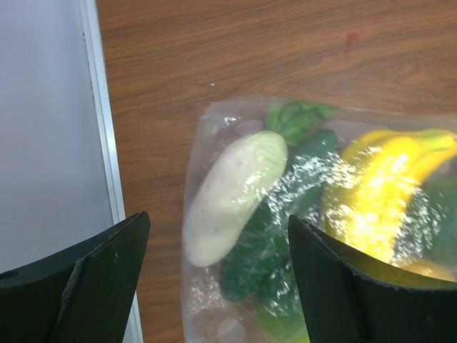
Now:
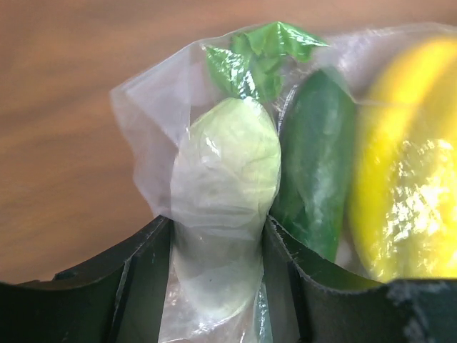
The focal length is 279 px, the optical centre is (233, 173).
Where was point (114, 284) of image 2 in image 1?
on the gripper
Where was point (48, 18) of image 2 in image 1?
[282, 83]
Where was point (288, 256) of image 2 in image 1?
on the gripper
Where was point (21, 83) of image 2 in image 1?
[247, 108]
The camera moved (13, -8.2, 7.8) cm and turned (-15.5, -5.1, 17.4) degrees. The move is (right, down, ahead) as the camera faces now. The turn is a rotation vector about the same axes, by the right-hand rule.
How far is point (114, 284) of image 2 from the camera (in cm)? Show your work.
In image 1: it moves with the camera, so can't triangulate
Depth by eye ≈ 6.7 cm
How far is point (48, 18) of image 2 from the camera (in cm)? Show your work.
In image 1: (282, 83)
Lens distortion: small
Without the rotation = (282, 83) rotated by (15.5, 5.1, -17.4) degrees = (270, -29)
Shift in x = 270 - 48 = 222 px
Pixels from centre = 270 - 233 = 37 px
Depth = (focal length · move right - pixels from centre · move ahead) / shift = (279 · 13 - 37 · 7.8) / 222 = (3627 - 288.6) / 222 = 3338.4 / 222 = 15.0 cm
